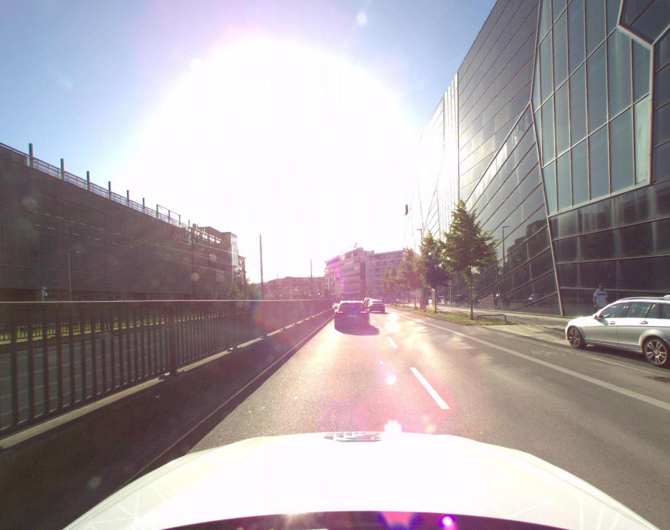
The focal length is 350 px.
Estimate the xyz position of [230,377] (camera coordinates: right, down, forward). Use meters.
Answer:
(-1.72, 1.84, 5.70)

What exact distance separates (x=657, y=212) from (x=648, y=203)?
51 cm

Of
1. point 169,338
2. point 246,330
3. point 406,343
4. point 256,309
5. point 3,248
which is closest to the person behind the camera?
point 169,338

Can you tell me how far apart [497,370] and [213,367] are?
5.29 m

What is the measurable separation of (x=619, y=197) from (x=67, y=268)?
228 feet

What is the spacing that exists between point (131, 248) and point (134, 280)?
673cm

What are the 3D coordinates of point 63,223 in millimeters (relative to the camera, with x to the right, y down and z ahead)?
(-42895, -6104, 57788)

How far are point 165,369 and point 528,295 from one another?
23.6 metres

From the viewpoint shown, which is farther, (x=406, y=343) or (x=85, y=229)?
(x=85, y=229)

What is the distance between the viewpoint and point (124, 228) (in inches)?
2865

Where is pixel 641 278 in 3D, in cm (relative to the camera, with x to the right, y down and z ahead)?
(1238, 56, 1367)

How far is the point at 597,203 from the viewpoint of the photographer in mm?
16439

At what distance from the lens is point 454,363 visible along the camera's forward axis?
7.51m

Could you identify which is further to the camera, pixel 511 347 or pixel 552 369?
pixel 511 347

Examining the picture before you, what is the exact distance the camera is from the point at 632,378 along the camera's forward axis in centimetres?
582

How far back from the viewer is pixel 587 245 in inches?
667

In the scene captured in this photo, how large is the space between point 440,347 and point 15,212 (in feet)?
202

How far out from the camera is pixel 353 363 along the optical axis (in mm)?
7682

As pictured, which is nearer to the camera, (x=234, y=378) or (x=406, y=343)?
(x=234, y=378)

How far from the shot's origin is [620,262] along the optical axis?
14709 millimetres

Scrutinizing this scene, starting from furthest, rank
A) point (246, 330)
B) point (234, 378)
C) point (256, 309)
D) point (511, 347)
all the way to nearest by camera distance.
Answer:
1. point (511, 347)
2. point (256, 309)
3. point (246, 330)
4. point (234, 378)

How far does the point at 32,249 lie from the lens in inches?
2064

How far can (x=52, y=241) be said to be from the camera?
2200 inches
